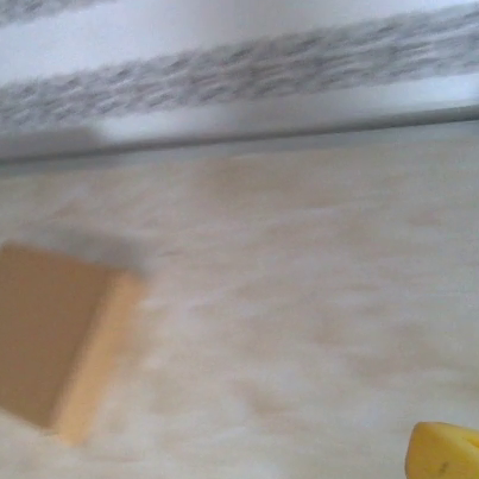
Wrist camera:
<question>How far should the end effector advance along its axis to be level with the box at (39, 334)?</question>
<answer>around 28.8 cm</answer>
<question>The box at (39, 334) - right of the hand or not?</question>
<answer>no</answer>
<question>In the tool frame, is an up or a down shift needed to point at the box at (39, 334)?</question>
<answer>down</answer>
